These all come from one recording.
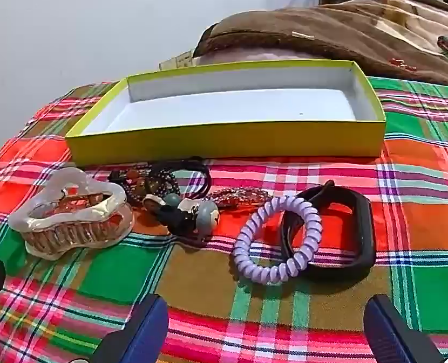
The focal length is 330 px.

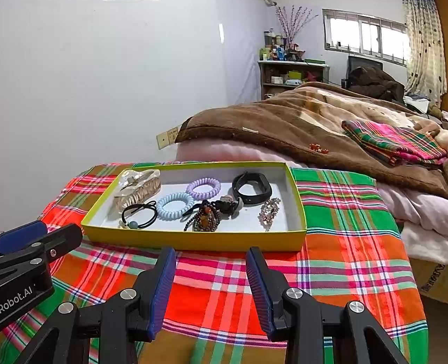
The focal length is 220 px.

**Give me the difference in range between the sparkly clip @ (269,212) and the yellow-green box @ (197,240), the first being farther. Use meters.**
0.058m

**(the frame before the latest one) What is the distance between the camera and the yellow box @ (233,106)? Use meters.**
0.347m

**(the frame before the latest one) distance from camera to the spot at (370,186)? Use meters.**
0.219m

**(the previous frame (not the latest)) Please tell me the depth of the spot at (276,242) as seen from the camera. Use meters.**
0.194m

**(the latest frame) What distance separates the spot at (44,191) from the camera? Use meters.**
0.705m

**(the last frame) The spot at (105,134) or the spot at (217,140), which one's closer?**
the spot at (217,140)

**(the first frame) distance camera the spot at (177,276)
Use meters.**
0.182m

